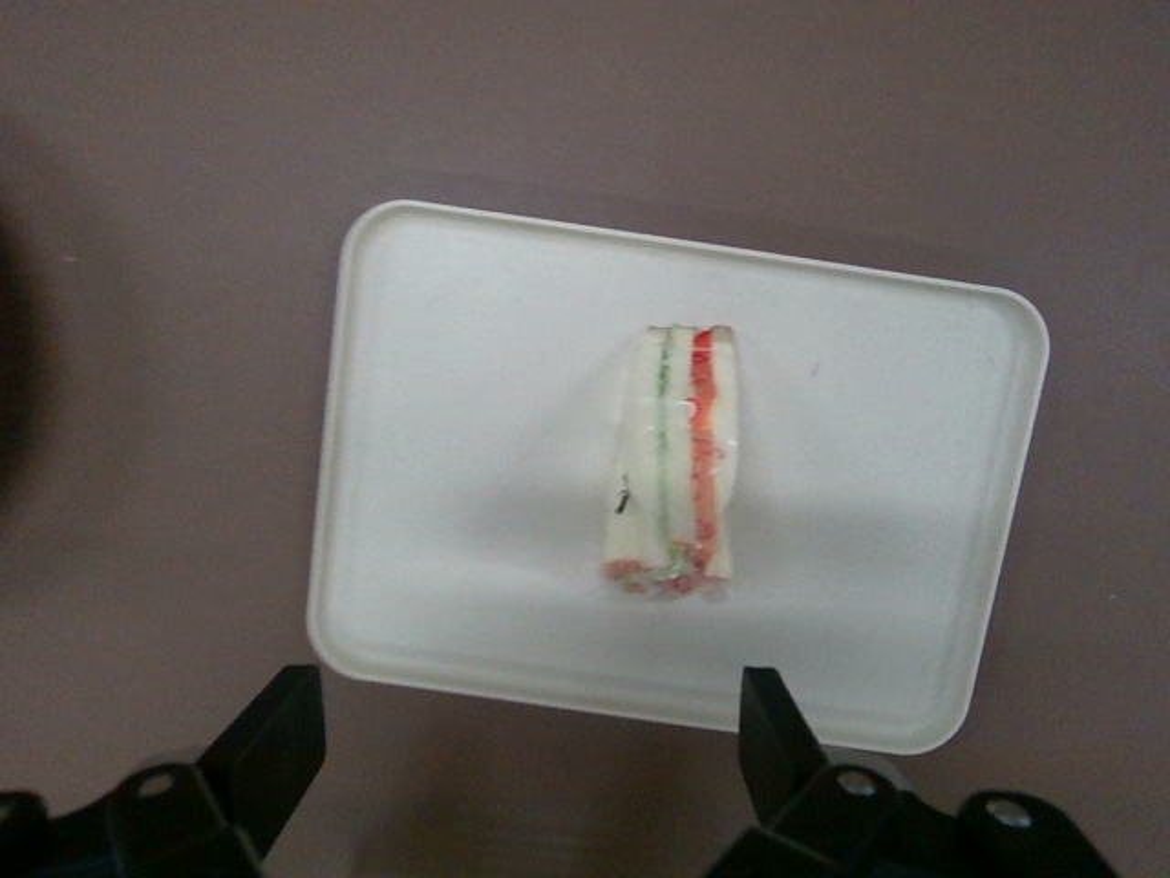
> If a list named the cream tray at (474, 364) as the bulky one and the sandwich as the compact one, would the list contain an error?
No.
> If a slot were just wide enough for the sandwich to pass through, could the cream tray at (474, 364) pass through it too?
No.
